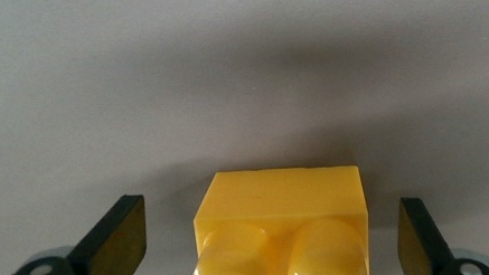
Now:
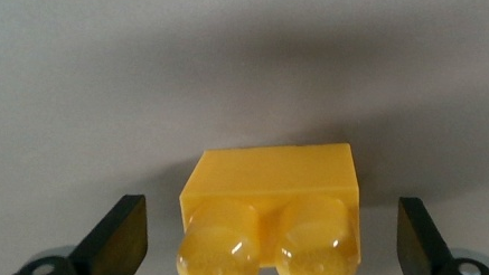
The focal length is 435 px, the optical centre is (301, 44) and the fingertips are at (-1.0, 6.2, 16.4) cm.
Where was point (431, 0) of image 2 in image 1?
[434, 9]
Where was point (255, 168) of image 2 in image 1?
[266, 190]
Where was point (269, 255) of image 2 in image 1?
out of view
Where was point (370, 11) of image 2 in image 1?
[375, 24]
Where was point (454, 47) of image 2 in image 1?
[457, 57]
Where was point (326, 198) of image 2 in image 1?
[336, 222]
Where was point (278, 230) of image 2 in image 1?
[289, 252]
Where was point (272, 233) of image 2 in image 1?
[283, 254]
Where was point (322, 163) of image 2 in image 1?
[331, 187]
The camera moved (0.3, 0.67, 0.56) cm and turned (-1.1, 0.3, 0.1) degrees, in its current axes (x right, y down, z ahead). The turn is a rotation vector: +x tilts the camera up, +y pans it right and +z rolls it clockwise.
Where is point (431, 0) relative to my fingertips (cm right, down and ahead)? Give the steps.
In image 1: (434, 9)
Lens distortion: small
Without the rotation = (434, 9) rotated by (1.1, -0.3, -0.1) degrees = (432, 0)
Disparity in x = 432 - 431 = 1 px, too small to triangulate
Estimated depth ≈ 17.1 cm
Right of the camera = (x - centre x) · depth / focal length = (431 - 301) · 17.1 / 435 = 5.1 cm
Down from the camera = (y - centre y) · depth / focal length = (0 - 44) · 17.1 / 435 = -1.7 cm
Offset = (right, down, depth) - fingertips = (5.1, -1.7, 17.1) - (-1.0, 6.2, 16.4) = (6.1, -7.9, 0.7) cm
Between the fingers? no
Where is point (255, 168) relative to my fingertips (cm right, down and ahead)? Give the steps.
In image 1: (266, 190)
Lens distortion: small
Without the rotation = (266, 190) rotated by (1.1, -0.3, -0.1) degrees = (264, 181)
Disparity in y = 181 - 168 = 13 px
Pixels from centre = 181 - 44 = 137 px
Depth = (focal length · move down - pixels from centre · move ahead) / disparity = (435 · 0.67 - 137 · 0.56) / 13 = (291.45 - 76.72) / 13 = 214.73 / 13 = 16.5 cm
Right of the camera = (x - centre x) · depth / focal length = (255 - 301) · 16.5 / 435 = -1.7 cm
Down from the camera = (y - centre y) · depth / focal length = (168 - 44) · 16.5 / 435 = 4.7 cm
Offset = (right, down, depth) - fingertips = (-1.7, 4.7, 16.5) - (-1.0, 6.2, 16.4) = (-0.7, -1.5, 0.1) cm
Between the fingers? maybe
